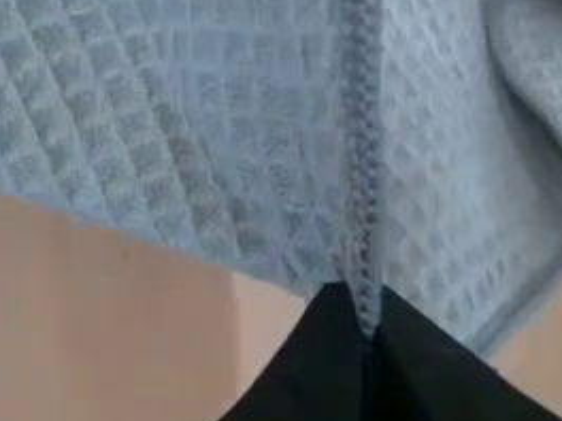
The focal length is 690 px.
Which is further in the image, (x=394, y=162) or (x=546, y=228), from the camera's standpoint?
(x=546, y=228)

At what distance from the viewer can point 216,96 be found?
15.4 centimetres

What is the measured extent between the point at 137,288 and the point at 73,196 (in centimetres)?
4.6

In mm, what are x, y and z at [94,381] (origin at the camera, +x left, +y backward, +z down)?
(52, -196, 48)

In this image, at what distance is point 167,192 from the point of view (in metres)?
0.157

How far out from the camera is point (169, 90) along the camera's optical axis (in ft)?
0.513

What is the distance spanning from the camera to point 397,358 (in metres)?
0.077

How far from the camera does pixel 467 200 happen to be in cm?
19.5

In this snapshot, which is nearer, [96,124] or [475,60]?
[96,124]

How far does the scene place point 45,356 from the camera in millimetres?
190

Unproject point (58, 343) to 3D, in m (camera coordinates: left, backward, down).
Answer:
(0.060, -0.190, 0.036)

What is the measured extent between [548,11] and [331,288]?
0.140m

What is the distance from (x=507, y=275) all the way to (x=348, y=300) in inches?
5.14

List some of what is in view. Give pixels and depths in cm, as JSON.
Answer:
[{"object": "stitched hem", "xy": [365, 273], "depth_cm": 9.6}]

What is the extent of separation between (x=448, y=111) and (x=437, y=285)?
0.048 meters

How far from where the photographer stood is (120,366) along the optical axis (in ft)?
0.648

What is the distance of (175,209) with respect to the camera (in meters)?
0.158

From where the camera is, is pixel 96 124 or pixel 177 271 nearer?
pixel 96 124
